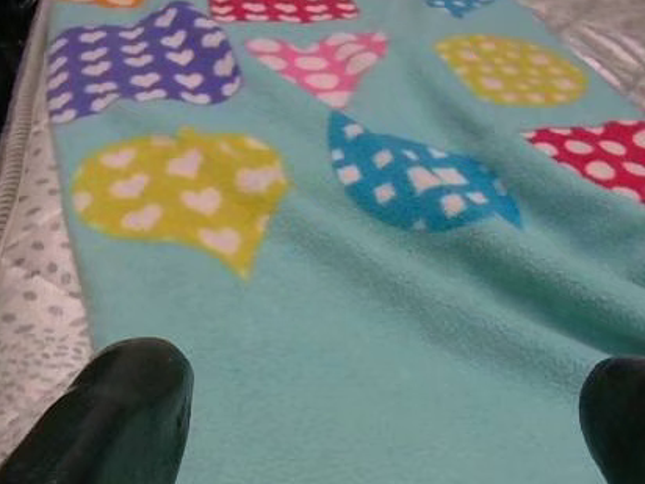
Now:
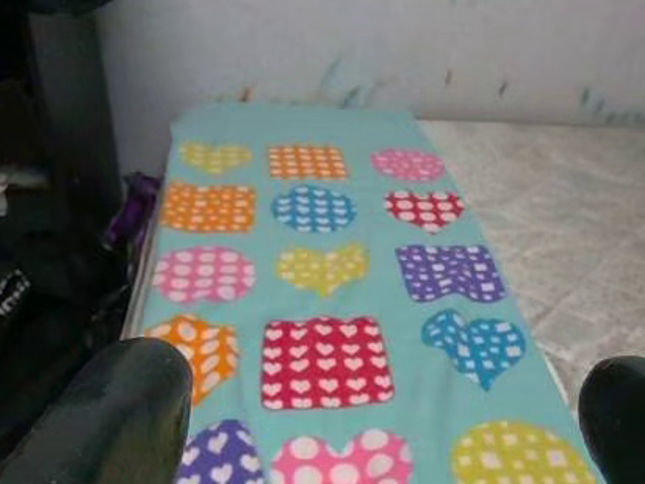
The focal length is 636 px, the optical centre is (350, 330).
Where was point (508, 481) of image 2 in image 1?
[489, 69]
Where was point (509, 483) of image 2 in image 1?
[491, 70]
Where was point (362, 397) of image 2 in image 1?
[324, 16]
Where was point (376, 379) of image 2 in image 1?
[338, 6]
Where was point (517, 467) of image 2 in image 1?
[498, 62]
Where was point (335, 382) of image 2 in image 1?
[293, 7]
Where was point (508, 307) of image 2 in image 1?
out of view
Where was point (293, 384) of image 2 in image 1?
[246, 6]
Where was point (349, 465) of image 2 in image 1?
[316, 58]
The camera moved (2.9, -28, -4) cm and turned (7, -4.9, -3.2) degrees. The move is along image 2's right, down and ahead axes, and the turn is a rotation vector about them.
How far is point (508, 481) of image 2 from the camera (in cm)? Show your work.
In image 1: (489, 69)
Lens distortion: small
With the camera's turn undone = (489, 69) rotated by (-7, 4.9, 3.2) degrees = (552, 160)
Disparity in y = 160 − 481 = -321 px
Pixels from centre = 160 − 330 = -170 px
Depth = (focal length × move down − pixels from centre × move ahead) / disparity = (636 × (-28) − (-170) × (-4)) / (-321) = (-17808 − 680) / (-321) = -18488 / (-321) = 57.6 cm
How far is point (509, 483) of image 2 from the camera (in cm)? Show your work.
In image 1: (491, 70)
Lens distortion: small
With the camera's turn undone = (491, 70) rotated by (-7, 4.9, 3.2) degrees = (554, 161)
Disparity in y = 161 − 483 = -322 px
Pixels from centre = 161 − 330 = -169 px
Depth = (focal length × move down − pixels from centre × move ahead) / disparity = (636 × (-28) − (-169) × (-4)) / (-322) = (-17808 − 676) / (-322) = -18484 / (-322) = 57.4 cm
